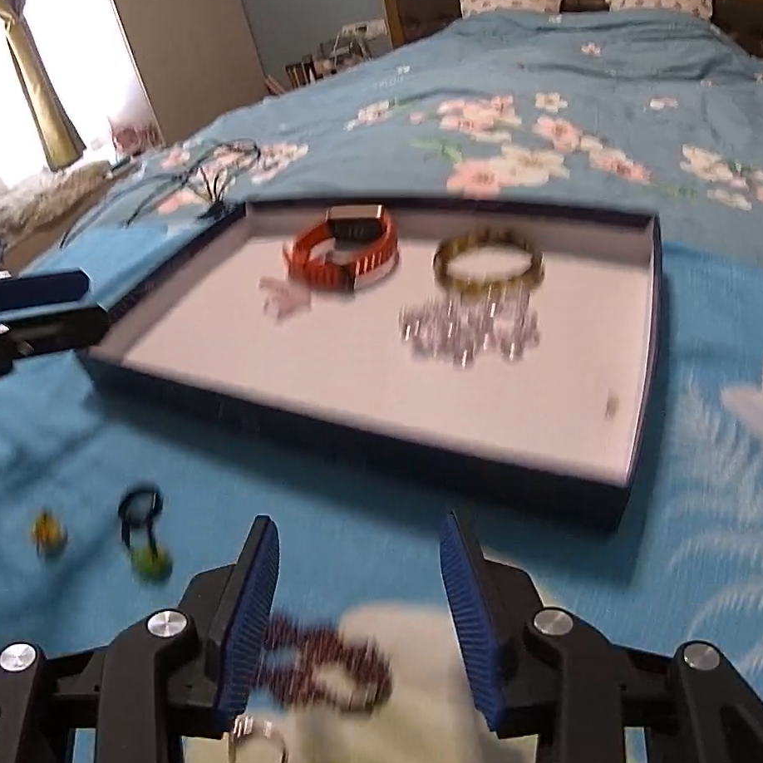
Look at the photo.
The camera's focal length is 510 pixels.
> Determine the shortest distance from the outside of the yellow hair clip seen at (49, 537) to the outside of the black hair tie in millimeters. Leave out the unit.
29
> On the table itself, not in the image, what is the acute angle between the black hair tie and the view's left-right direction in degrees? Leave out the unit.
61
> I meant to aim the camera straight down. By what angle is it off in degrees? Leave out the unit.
48
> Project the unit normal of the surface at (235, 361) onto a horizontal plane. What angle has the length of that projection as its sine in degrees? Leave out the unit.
1
